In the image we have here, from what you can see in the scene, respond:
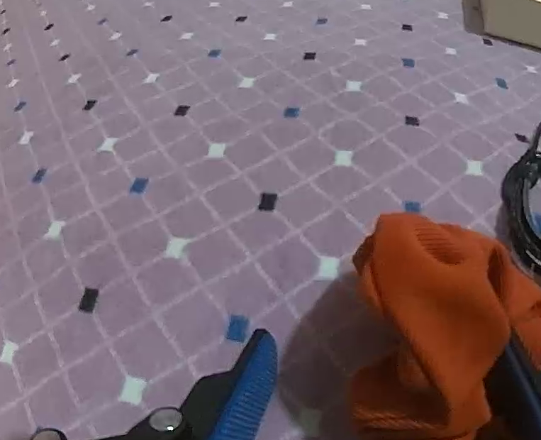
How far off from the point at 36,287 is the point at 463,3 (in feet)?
1.03

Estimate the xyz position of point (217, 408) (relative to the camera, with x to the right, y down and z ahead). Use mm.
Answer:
(-12, 38, 83)

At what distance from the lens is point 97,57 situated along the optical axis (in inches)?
9.62

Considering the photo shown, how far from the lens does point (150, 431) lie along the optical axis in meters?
0.08

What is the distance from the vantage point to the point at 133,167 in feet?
0.59

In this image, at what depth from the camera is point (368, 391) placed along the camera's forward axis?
0.09 metres

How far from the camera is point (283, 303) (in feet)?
0.45

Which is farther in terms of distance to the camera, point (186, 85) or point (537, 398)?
point (186, 85)

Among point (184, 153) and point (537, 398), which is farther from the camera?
point (184, 153)

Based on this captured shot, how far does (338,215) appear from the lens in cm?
15.6

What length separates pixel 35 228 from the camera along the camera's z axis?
162 millimetres

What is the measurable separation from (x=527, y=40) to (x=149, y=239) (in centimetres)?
25.4

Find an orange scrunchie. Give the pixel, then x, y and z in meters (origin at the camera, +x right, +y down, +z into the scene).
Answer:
(437,379), at (0.029, 0.029, 0.071)

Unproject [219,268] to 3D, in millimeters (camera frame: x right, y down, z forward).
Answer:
(-17, 16, 145)

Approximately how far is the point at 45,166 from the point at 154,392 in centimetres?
12.0

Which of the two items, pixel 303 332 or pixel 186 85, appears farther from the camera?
pixel 186 85

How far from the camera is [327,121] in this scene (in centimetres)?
18.8

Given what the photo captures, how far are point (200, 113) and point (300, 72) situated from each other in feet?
0.18
